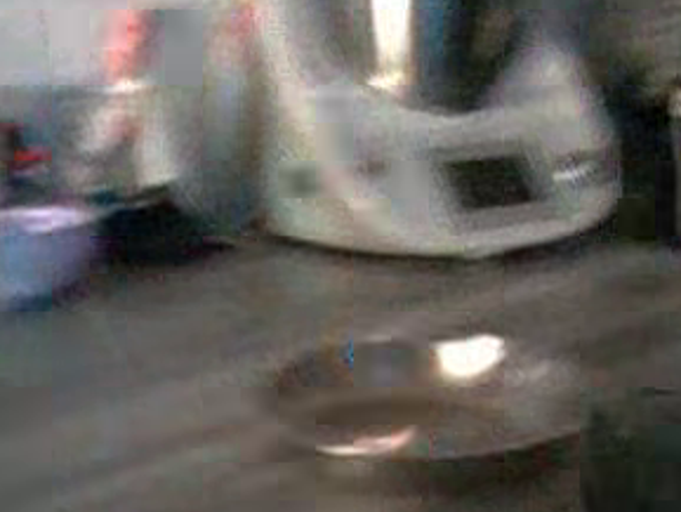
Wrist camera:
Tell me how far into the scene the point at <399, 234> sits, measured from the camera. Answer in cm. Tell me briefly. The point at <399, 234> is at a depth of 77.9cm.
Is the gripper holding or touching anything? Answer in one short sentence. The gripper doesn't appear to be holding or touching anything.
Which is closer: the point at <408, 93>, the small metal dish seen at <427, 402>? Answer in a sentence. The nearer to the camera, of the point at <408, 93> and the small metal dish seen at <427, 402>, is the small metal dish seen at <427, 402>.
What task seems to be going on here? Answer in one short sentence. The camera seems to be moving over a kitchen counter, perhaps to work with the shiny dish, but the exact task isn't clear.
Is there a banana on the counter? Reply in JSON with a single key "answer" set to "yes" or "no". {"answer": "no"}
